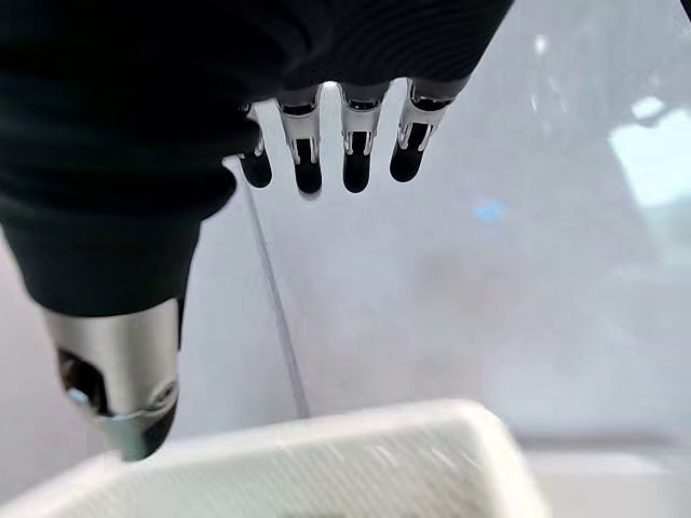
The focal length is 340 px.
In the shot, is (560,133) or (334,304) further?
(334,304)

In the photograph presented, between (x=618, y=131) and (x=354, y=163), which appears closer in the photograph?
(x=354, y=163)

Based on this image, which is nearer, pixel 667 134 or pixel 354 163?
pixel 354 163

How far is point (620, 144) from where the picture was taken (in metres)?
0.41

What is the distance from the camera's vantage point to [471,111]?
0.50m

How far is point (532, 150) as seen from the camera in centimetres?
46.3

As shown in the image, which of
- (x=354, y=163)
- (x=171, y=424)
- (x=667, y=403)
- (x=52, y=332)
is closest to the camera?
(x=52, y=332)

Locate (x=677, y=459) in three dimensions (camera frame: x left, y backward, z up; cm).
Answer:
(-39.2, -37.4, -20.7)

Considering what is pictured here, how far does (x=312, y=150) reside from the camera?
0.18m

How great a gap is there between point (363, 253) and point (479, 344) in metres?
0.23

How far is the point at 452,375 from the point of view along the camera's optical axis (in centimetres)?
50.6

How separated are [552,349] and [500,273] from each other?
115 mm

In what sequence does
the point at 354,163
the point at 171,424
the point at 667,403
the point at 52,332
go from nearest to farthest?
the point at 52,332, the point at 171,424, the point at 354,163, the point at 667,403

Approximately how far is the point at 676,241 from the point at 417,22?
0.49m

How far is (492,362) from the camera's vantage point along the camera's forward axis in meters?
0.48

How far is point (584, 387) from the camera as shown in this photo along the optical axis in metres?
0.42

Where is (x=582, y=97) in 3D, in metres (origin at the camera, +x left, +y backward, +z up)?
(-0.323, -0.434, 0.227)

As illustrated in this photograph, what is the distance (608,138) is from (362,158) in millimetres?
417

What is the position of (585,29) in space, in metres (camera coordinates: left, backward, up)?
(-0.327, -0.429, 0.313)

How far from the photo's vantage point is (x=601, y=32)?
0.42 metres

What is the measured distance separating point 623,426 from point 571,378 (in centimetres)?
7.2

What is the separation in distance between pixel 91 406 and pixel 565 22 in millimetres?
626

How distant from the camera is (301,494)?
31.5 cm
